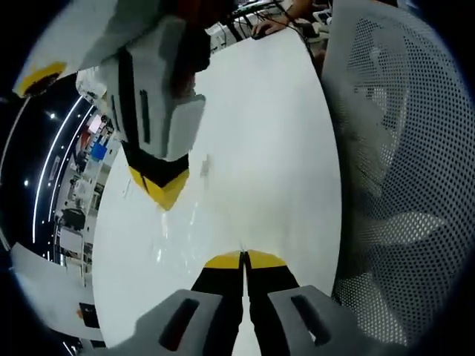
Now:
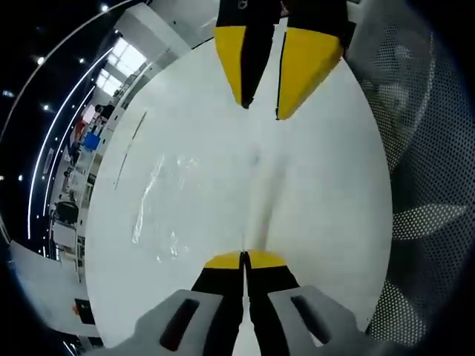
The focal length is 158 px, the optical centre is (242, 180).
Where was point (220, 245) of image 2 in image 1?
[207, 244]
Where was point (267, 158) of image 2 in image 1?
[243, 177]
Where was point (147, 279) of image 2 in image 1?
[151, 274]
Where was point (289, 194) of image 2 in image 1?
[256, 206]
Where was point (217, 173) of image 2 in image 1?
[207, 188]
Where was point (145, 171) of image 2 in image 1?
hidden
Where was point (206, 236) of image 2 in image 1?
[198, 237]
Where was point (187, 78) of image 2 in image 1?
hidden
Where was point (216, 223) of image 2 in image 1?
[205, 227]
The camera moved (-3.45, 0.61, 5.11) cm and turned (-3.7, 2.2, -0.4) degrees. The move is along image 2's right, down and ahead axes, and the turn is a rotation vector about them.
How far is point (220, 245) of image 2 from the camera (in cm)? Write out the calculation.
In image 1: (207, 244)
Lens distortion: too large to triangulate
Depth ≈ 16.2 cm
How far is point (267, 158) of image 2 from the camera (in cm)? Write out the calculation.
In image 1: (243, 177)
Lens distortion: small
Without the rotation = (243, 177) rotated by (3.7, -2.2, 0.4) degrees = (237, 167)
Disparity in x = 237 − 267 = -30 px
Pixels from centre = 237 − 242 = -5 px
Depth = (focal length × move right − pixels from centre × move ahead) ÷ disparity = (158 × (-3.45) − (-5) × 5.11) ÷ (-30) = (-545.1 − (-25.55)) ÷ (-30) = -519.55 ÷ (-30) = 17.3 cm
